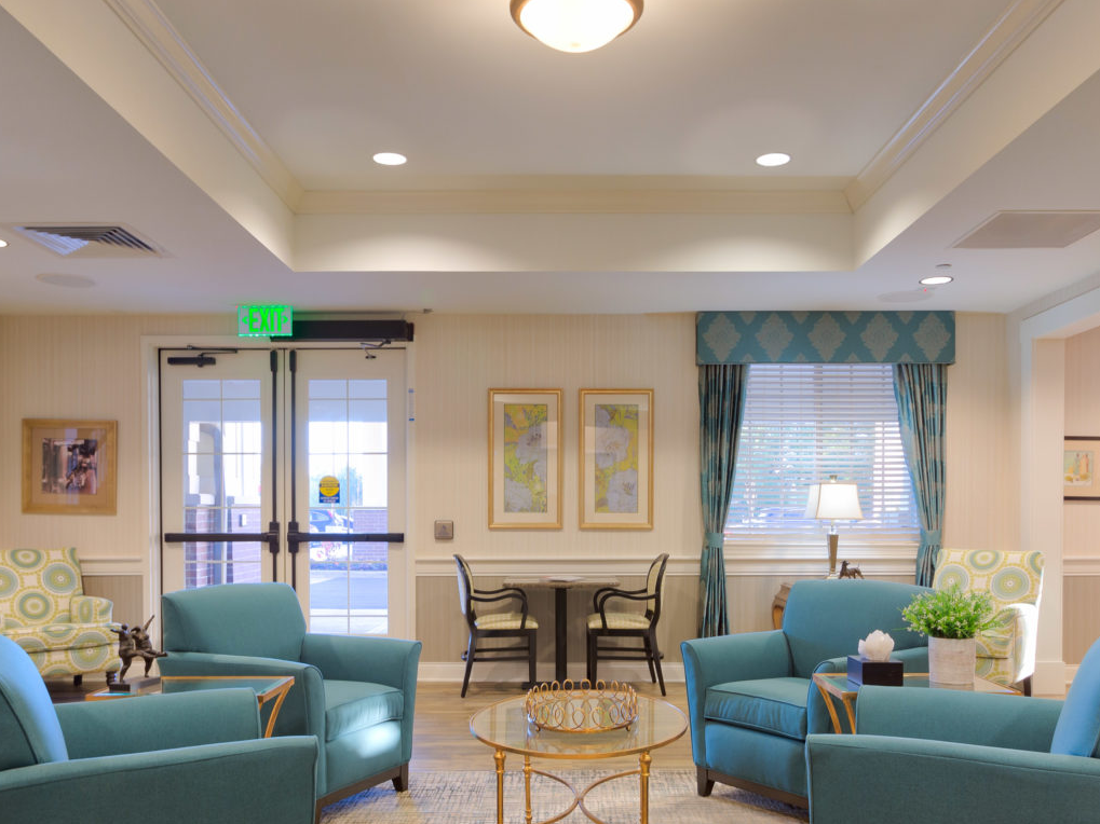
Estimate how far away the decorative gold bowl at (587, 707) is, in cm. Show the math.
Edge pixels: (523, 706), (638, 706)
Physical span: about 36.9 cm
Span in pixels = 638 - 523 = 115 px
Focal length: about 950 px
Depth = focal length * physical span / span in pixels = 950 * 36.9 / 115 = 304.8 cm
